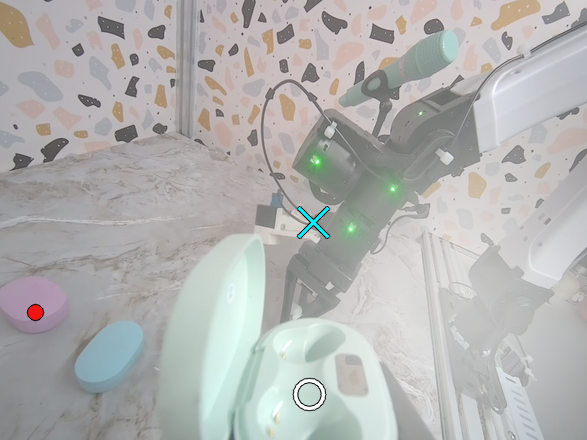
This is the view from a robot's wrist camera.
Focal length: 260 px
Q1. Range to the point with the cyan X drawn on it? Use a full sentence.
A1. In camera coordinates, the point with the cyan X drawn on it has a depth of 34.4 centimeters.

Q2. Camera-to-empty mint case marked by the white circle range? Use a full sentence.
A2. The depth of the empty mint case marked by the white circle is 6.7 centimeters.

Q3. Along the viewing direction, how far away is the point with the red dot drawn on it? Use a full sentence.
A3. The camera depth at the point with the red dot drawn on it is 26.7 centimeters.

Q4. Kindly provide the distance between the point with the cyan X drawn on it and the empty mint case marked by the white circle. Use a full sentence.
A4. distance from the point with the cyan X drawn on it to the empty mint case marked by the white circle is roughly 28.0 centimeters

